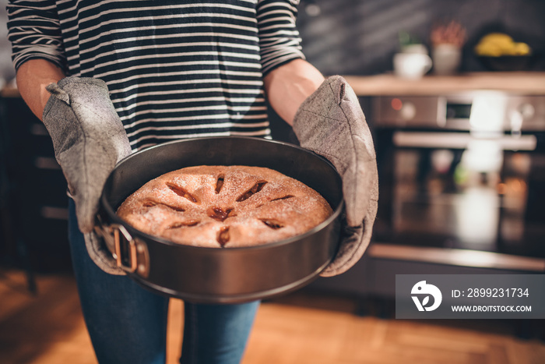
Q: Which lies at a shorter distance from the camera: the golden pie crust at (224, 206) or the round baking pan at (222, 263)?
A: the round baking pan
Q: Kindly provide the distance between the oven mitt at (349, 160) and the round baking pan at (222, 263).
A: 19.3 centimeters
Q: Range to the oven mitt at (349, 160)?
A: 66.5 centimeters
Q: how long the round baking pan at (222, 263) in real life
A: 25.8 centimeters
